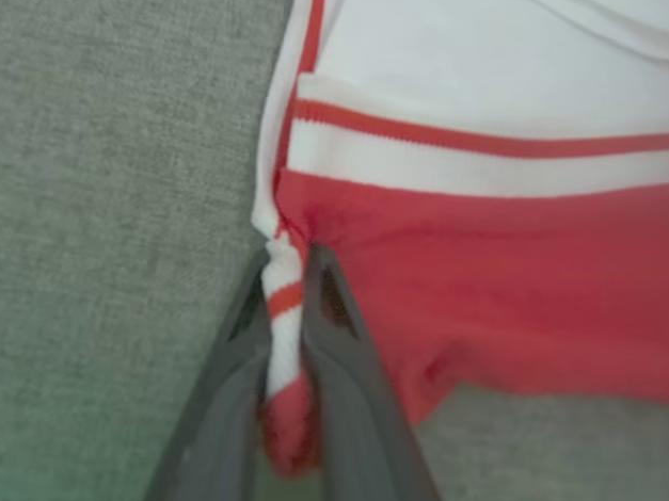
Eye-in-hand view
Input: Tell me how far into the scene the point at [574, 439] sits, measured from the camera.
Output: approximately 4.2 in
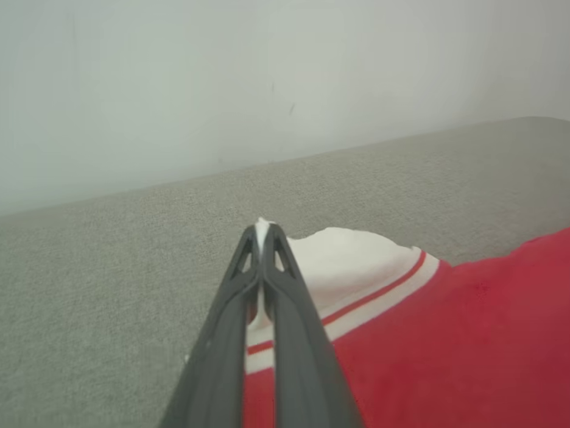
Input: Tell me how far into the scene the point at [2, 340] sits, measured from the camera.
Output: approximately 5.9 in
